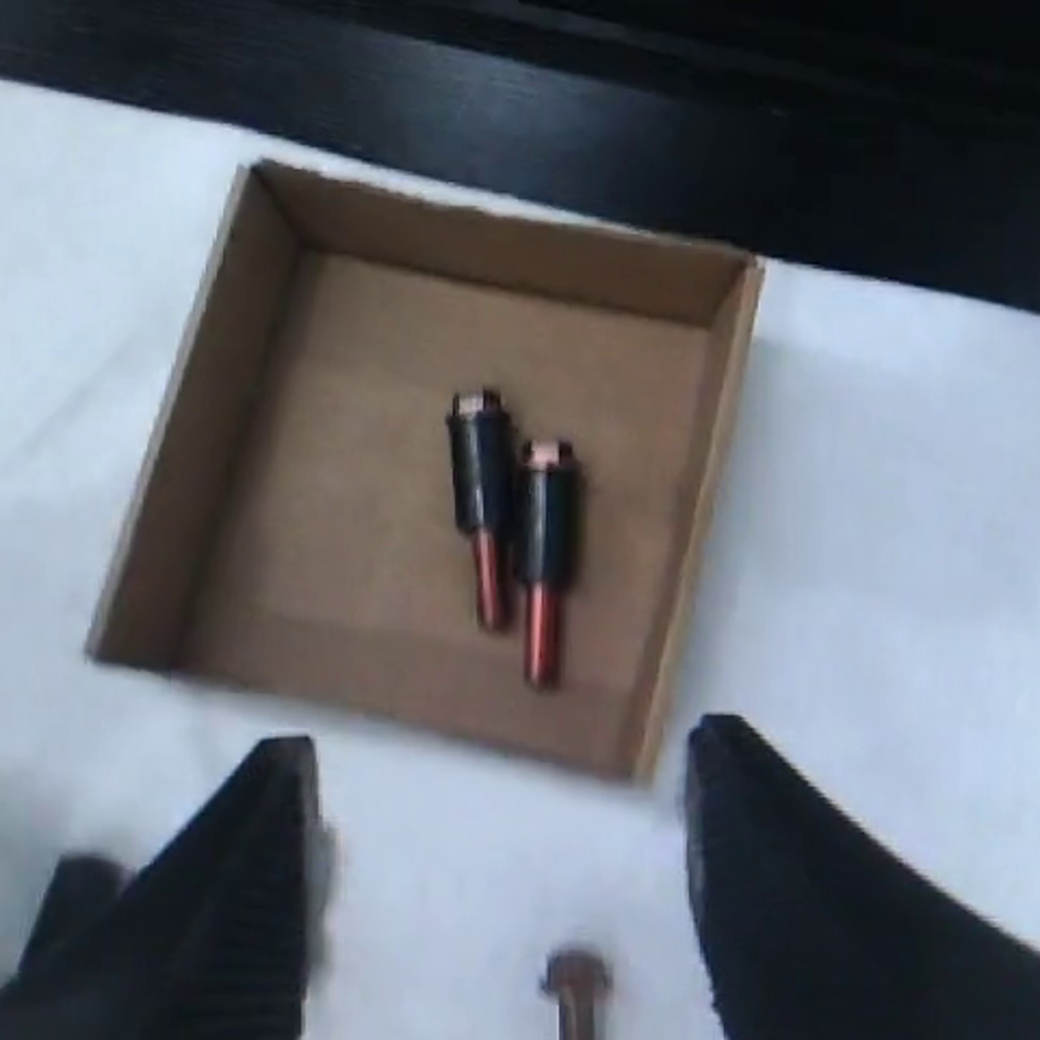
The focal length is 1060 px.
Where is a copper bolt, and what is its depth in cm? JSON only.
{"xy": [577, 980], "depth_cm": 27.8}
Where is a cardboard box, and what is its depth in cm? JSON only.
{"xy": [293, 553], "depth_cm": 30.7}
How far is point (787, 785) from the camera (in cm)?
9.7
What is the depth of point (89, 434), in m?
0.31
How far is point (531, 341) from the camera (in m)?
0.32
